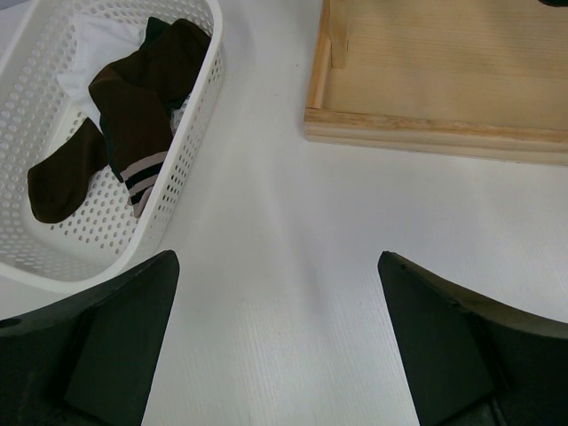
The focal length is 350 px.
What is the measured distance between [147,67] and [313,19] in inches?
8.58

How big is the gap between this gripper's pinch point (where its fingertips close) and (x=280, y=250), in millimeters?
237

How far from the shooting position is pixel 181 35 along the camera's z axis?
1.376 ft

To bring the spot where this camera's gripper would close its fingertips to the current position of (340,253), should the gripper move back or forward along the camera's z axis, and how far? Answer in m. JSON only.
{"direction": "forward", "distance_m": 0.227}

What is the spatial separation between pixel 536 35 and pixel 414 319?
442 millimetres

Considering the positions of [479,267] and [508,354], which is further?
[479,267]

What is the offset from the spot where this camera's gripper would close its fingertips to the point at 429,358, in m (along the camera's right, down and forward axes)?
(0.044, 0.023, -0.048)

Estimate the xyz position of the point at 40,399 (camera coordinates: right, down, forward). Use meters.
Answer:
(-0.047, 0.035, 0.066)

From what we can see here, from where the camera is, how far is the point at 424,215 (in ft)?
1.22

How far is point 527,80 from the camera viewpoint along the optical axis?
0.38 meters

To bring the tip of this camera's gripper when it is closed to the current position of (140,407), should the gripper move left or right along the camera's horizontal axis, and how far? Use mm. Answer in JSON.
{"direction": "left", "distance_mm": 44}

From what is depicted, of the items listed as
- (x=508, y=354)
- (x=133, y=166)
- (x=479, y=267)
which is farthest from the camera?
(x=133, y=166)

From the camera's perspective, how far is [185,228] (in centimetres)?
40.6

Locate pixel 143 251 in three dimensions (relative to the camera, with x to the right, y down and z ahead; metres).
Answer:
(-0.144, 0.036, 0.349)

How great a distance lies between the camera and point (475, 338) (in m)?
0.08

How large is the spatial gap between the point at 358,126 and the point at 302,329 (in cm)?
21.9

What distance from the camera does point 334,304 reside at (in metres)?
0.37

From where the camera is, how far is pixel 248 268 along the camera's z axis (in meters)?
0.39

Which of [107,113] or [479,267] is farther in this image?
[107,113]

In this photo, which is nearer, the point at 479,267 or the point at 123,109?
the point at 479,267

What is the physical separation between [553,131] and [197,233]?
377 mm

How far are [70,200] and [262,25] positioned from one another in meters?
0.33

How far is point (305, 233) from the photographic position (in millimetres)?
386

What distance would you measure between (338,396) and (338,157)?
25.5cm

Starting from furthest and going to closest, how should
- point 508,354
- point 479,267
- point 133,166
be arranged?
point 133,166 > point 479,267 > point 508,354

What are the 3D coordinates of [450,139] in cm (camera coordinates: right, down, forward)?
(16.7, -7.7, 34.7)

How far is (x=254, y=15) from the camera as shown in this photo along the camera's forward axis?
17.85 inches
